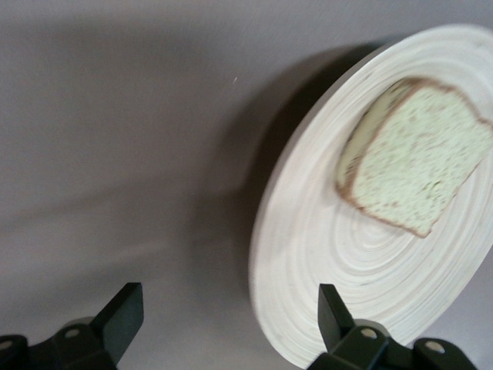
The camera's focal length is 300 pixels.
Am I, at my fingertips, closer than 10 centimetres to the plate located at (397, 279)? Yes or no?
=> no
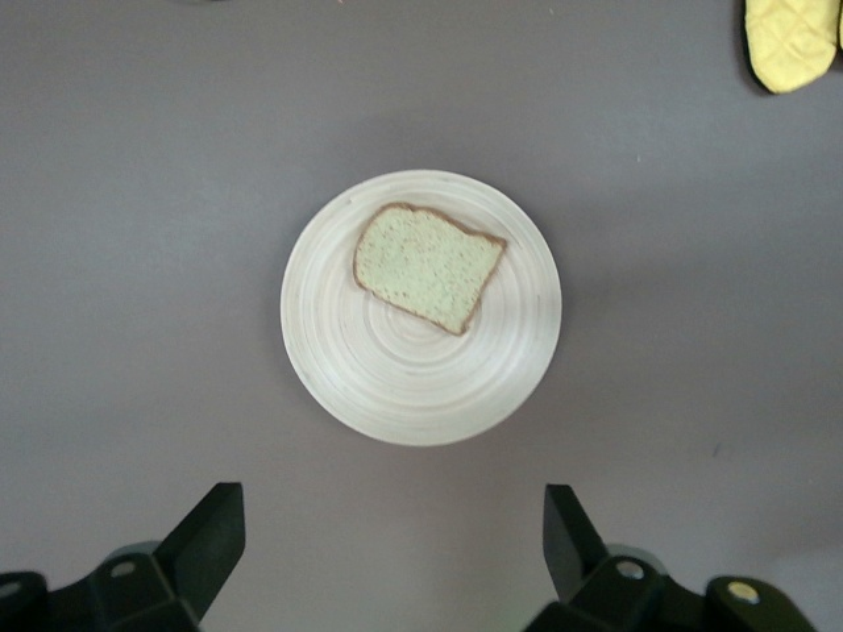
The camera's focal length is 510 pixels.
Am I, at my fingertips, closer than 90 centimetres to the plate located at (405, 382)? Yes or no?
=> yes
